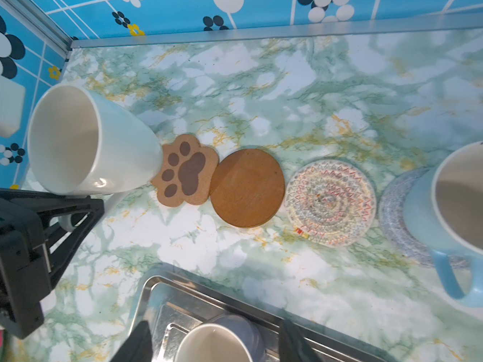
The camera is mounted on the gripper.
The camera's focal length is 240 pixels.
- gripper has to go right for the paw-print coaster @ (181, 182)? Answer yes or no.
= no
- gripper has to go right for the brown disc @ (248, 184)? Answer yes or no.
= yes
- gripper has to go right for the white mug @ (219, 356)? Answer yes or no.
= yes
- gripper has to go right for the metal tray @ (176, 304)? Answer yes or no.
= no
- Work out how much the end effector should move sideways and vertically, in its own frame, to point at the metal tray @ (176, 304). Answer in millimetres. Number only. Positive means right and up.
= [-47, -201]
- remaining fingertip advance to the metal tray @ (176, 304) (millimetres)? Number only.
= 187
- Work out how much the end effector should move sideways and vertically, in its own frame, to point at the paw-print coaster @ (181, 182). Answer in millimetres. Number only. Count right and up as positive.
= [-45, -68]
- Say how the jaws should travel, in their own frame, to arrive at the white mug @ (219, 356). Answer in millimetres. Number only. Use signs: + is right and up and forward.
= [15, -225, 131]
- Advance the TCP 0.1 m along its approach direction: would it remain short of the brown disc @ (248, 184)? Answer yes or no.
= yes
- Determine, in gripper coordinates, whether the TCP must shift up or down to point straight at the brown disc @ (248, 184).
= down
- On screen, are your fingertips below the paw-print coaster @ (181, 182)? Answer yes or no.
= yes
